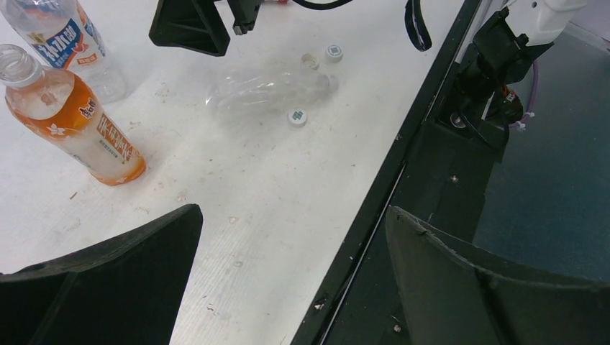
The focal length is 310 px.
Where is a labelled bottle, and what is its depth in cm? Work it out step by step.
Pixel: (54, 104)
Edges: (48, 140), (87, 87)
Size in the image = √((87 - 48)² + (140 - 87)²) = 66 px
True size ≈ 6.0 cm
Depth = focal length · true size / size in the image = 310 · 6.0 / 66 = 28.2 cm
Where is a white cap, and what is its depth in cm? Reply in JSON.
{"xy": [297, 116], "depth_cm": 48.8}
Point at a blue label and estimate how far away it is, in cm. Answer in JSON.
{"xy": [57, 53], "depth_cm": 35.5}
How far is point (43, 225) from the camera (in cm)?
39.5
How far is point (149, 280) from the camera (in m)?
0.100
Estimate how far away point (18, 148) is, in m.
0.424
